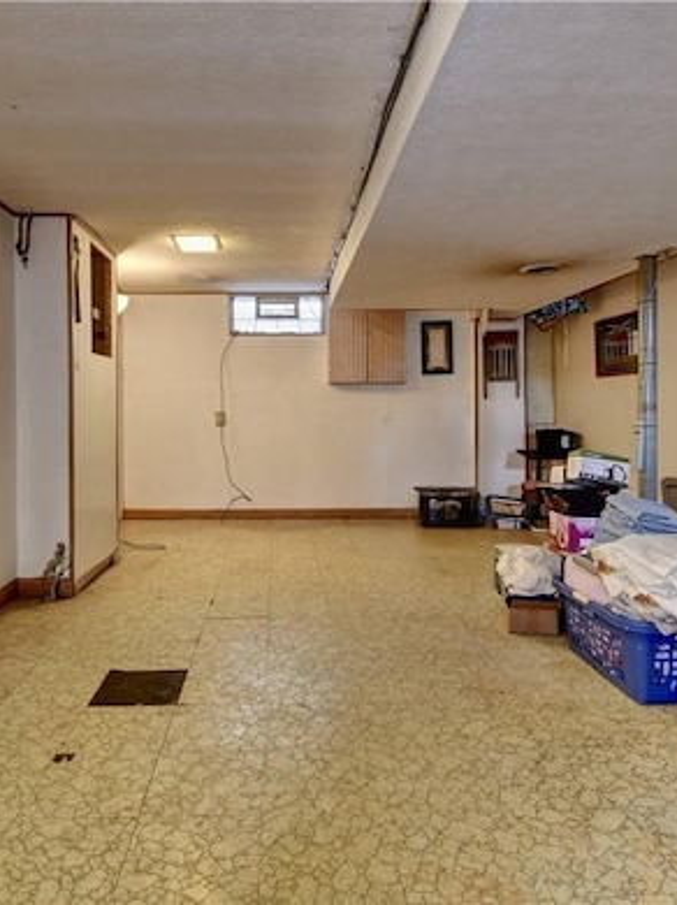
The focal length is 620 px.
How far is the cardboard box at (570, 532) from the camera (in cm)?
310.2
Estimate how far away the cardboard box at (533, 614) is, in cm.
301.4
